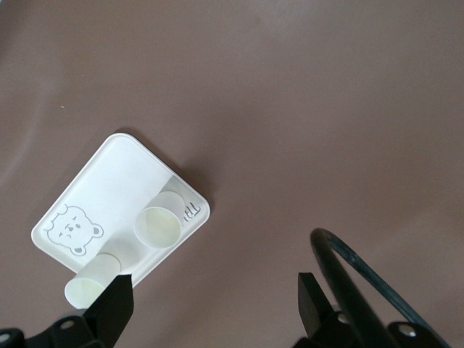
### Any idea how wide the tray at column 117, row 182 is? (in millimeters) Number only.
222

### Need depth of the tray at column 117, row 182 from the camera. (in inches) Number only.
19.5

